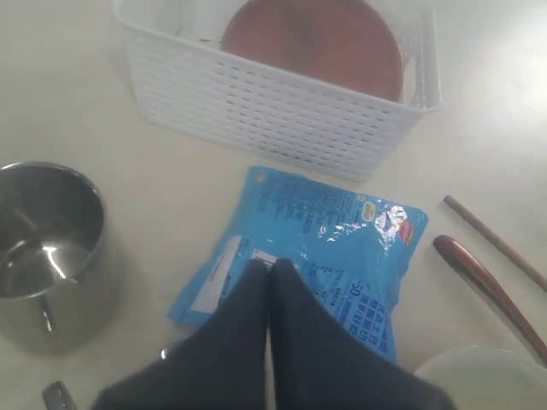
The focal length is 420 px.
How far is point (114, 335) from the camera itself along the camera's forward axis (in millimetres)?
232

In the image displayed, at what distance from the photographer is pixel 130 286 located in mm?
249

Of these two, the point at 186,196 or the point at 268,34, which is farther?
the point at 268,34

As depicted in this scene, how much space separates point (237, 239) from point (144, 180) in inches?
3.61

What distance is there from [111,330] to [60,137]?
0.15m

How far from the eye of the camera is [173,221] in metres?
0.28

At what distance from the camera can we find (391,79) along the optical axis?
1.121ft

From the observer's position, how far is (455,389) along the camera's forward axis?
21.7 centimetres

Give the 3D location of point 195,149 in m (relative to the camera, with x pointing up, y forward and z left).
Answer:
(0.028, 0.323, 0.059)

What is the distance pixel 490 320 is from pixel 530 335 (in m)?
0.03

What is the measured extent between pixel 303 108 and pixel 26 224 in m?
0.17

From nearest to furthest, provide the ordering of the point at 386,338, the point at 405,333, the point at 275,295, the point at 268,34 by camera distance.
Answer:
the point at 275,295 → the point at 386,338 → the point at 405,333 → the point at 268,34

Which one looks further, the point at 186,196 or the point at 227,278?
the point at 186,196

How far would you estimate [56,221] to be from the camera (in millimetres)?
222

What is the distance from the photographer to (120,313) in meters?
0.24

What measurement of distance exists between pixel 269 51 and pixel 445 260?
0.709 ft

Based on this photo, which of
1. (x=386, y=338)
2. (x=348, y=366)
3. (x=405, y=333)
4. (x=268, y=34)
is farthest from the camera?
(x=268, y=34)

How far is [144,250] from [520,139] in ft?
1.20

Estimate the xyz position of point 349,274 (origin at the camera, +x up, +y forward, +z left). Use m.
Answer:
(-0.048, 0.226, -0.041)

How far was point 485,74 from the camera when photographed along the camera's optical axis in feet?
1.56

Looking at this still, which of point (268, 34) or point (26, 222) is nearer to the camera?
point (26, 222)

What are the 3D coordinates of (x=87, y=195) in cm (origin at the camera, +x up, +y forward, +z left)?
(-0.4, 19.6, 8.6)

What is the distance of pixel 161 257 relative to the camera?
0.26 metres
